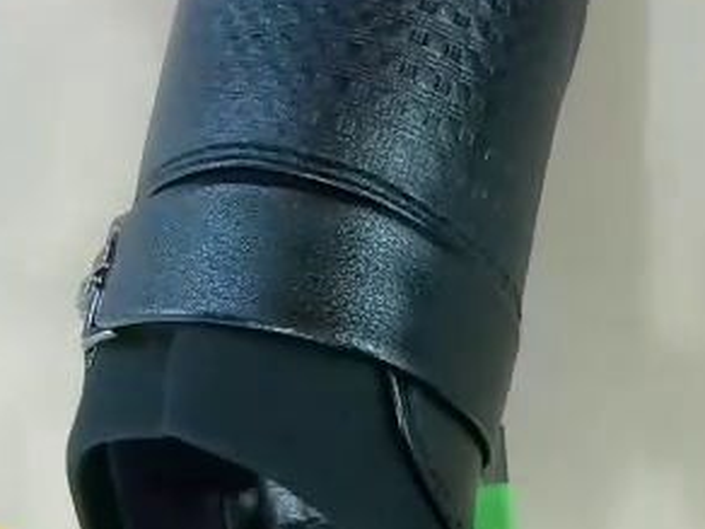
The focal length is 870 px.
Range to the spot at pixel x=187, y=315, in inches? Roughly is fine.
5 inches
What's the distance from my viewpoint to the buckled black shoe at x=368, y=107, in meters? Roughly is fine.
0.12 meters
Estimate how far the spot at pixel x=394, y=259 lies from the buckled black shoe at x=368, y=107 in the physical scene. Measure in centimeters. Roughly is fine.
2 centimeters
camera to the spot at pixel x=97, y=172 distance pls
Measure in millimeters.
280 millimeters
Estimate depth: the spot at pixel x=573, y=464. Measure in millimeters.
235 millimeters
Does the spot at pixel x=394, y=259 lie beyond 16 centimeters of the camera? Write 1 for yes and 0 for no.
0
